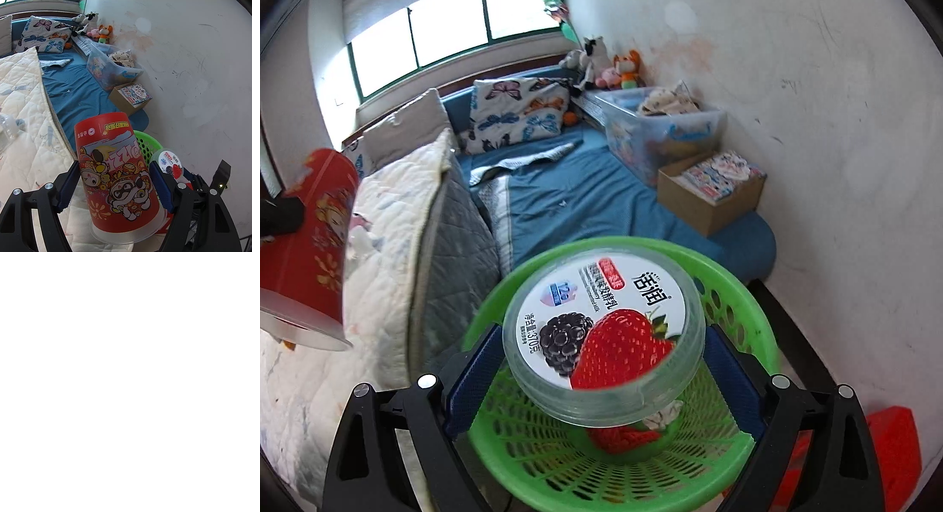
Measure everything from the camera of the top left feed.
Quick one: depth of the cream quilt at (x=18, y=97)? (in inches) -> 8.1 in
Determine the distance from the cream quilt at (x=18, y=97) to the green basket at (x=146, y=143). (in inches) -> 17.5 in
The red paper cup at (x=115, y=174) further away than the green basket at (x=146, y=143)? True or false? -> false
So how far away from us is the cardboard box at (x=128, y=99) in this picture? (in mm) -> 844 mm
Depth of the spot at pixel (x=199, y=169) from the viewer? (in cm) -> 79.1 cm
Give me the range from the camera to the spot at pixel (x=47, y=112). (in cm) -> 23.8 cm
